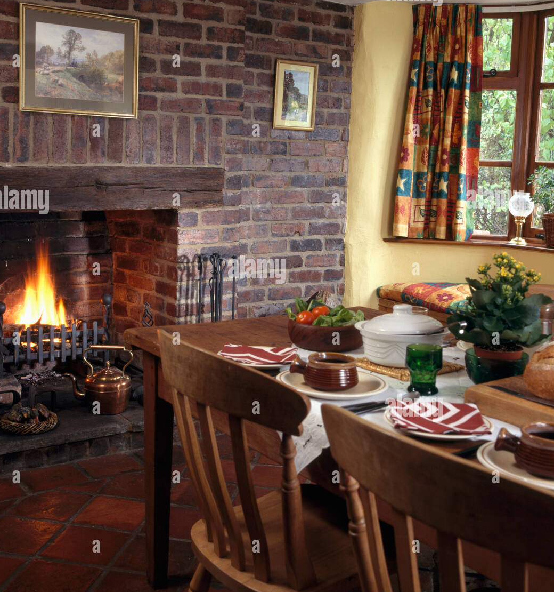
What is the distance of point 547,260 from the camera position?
4193 millimetres

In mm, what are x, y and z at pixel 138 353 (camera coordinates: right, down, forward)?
(-760, 315, 3950)

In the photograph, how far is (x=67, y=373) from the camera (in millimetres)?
3604

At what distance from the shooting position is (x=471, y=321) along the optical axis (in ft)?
5.36

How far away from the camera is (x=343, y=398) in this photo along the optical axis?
4.90ft

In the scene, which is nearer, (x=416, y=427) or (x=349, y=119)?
(x=416, y=427)

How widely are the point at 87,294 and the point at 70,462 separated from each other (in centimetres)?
115

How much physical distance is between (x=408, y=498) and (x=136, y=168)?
278 cm

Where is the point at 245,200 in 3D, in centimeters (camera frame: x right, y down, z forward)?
(-18, -54, 407)

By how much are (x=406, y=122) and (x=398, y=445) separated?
3.82m

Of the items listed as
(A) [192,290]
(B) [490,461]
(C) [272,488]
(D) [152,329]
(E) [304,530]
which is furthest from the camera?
(A) [192,290]

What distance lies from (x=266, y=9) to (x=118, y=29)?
3.41 ft

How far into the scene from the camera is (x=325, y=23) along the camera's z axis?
423 centimetres

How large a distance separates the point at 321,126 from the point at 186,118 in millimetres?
1074

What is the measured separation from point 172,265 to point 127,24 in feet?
3.78

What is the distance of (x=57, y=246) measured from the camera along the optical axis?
3829 mm

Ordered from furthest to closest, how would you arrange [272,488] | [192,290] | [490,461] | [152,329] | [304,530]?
[192,290]
[272,488]
[152,329]
[304,530]
[490,461]

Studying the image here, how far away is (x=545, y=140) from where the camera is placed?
448cm

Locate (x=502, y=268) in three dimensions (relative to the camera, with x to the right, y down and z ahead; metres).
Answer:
(0.50, -0.06, 1.62)

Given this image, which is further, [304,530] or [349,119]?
[349,119]

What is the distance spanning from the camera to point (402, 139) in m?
4.50

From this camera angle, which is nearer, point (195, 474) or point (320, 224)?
point (195, 474)

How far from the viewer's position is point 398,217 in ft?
14.7
